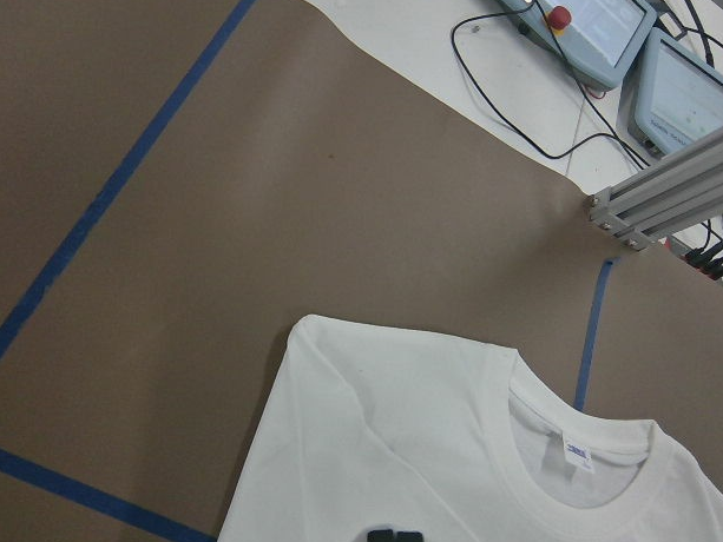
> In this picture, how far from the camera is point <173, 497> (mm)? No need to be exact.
Looks like 320 mm.
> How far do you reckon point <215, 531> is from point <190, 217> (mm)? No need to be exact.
approx 201 mm
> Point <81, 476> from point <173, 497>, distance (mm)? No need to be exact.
~52 mm
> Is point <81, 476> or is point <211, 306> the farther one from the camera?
Looks like point <211, 306>.
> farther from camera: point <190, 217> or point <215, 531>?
Point <190, 217> is further away.
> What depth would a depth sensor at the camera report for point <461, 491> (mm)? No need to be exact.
That's 392 mm.
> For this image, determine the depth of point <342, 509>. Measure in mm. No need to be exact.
355 mm.
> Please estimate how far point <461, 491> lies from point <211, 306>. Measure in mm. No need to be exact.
Somewhere around 219 mm.
